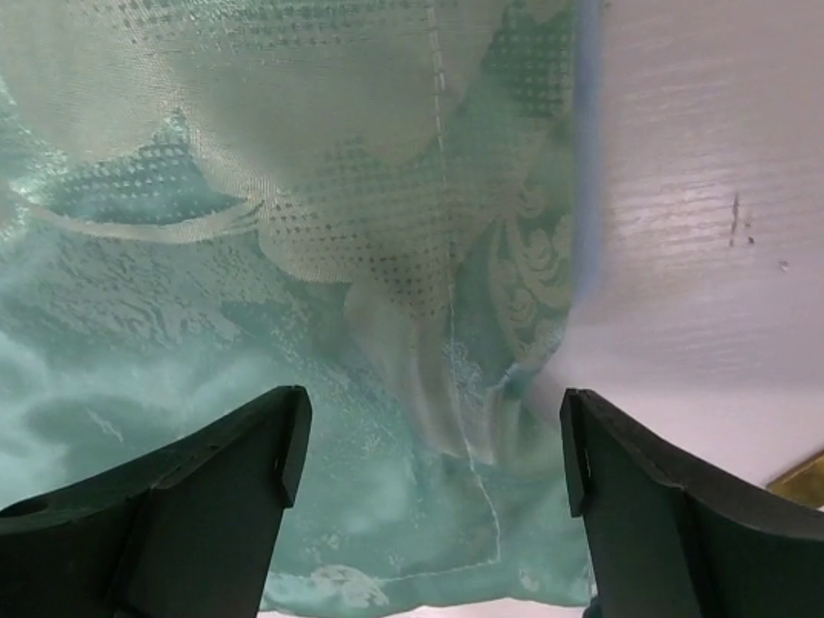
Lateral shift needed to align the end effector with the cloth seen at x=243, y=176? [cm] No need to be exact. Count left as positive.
+4

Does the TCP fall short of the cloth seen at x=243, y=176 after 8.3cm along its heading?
no

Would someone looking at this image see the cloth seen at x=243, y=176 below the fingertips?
no

